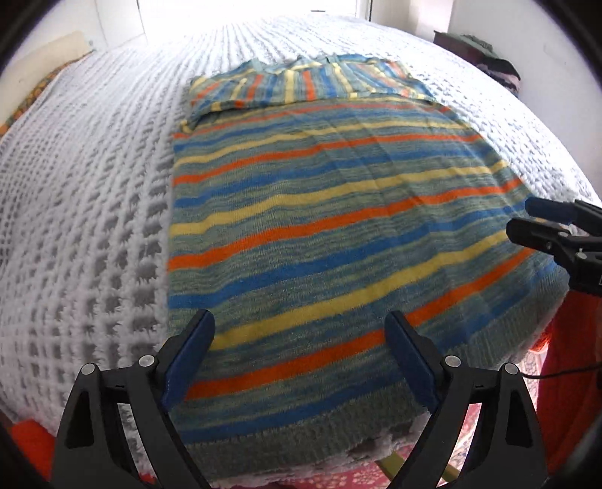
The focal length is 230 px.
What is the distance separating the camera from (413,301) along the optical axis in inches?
5.38

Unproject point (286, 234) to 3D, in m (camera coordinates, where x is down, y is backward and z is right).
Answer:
(-0.010, -0.162, -0.009)

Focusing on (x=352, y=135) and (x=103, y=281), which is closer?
(x=103, y=281)

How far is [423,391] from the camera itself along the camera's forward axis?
0.214ft

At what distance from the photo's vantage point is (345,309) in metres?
0.137

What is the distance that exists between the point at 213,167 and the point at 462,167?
0.260 metres

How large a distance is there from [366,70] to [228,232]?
0.383m

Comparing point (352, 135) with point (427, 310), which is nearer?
point (427, 310)

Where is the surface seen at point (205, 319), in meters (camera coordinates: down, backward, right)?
(0.034, -0.102, -0.046)

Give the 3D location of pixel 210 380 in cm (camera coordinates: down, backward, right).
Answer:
(7.9, -11.5, -5.4)

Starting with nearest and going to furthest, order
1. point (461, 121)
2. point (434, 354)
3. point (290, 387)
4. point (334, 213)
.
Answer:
point (434, 354) → point (290, 387) → point (334, 213) → point (461, 121)

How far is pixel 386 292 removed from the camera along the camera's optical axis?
0.141m

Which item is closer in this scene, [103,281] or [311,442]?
[311,442]

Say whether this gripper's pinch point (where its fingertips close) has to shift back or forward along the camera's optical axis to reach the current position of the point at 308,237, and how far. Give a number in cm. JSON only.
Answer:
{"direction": "forward", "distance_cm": 3.1}

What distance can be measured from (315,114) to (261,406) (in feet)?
0.920

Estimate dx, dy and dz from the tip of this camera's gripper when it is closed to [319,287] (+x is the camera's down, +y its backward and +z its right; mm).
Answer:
(-10, -13, 12)

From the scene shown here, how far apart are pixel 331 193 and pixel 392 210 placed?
51 mm

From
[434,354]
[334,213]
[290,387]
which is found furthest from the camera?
[334,213]

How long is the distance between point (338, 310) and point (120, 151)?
34.5 cm

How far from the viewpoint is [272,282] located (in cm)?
14.5

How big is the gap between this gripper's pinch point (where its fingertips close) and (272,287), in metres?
0.024

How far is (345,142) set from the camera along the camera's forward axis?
21.0cm

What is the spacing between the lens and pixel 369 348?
4.87 inches

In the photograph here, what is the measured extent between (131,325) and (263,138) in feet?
0.689

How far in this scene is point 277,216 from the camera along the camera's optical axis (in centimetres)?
17.0

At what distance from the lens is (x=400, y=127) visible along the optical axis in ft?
0.737

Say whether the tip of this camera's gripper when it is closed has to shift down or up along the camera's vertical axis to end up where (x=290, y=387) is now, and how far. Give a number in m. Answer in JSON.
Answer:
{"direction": "down", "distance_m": 0.043}
